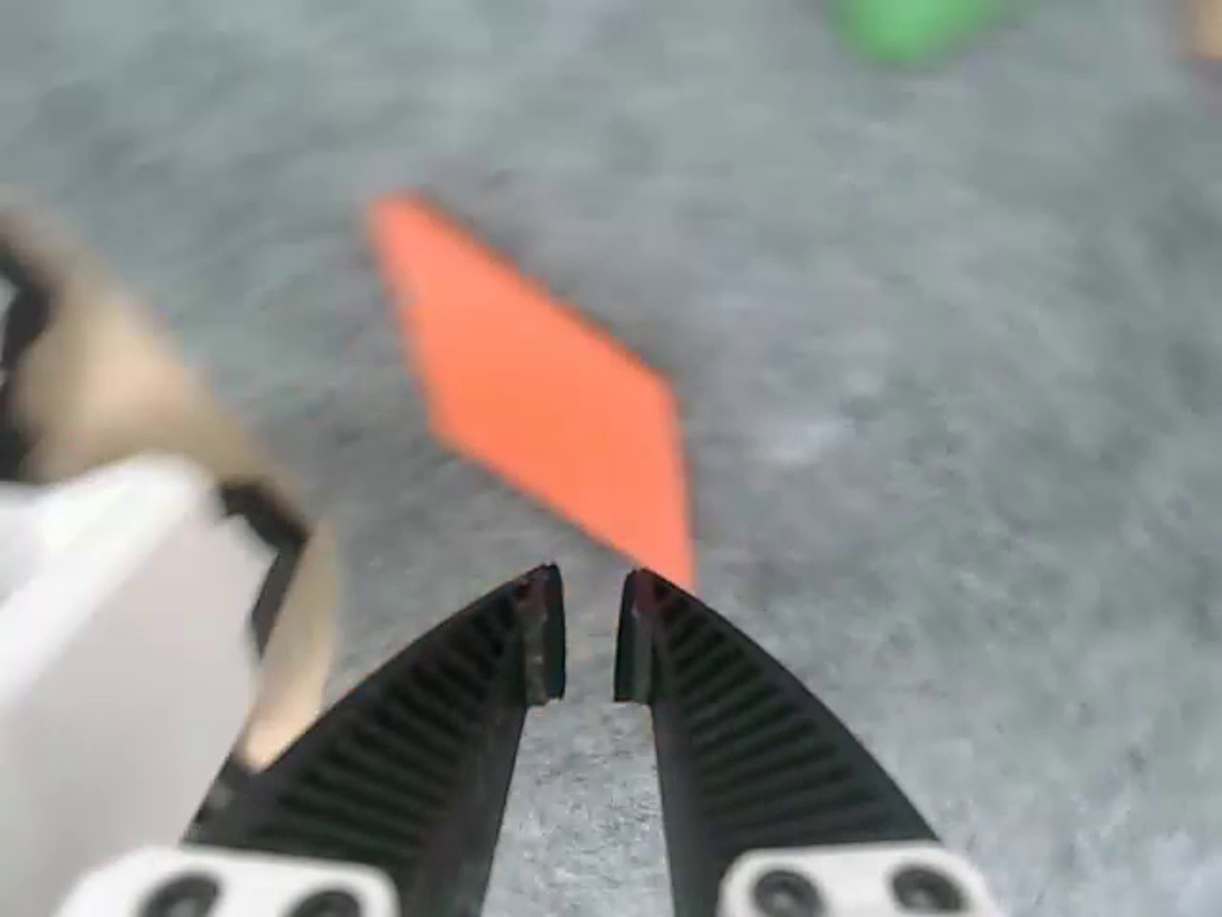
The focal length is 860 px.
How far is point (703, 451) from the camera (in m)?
0.136
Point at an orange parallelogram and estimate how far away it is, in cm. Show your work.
Position in the image: (531, 392)
Edge pixels: (483, 463), (585, 324)
Size in the image = √((585 - 483)² + (463 - 324)²) = 172 px
Real size ≈ 2.8 cm
Depth = focal length × real size / size in the image = 860 × 2.8 / 172 = 14.0 cm
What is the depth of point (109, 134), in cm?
11.3
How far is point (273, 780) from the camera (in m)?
0.084
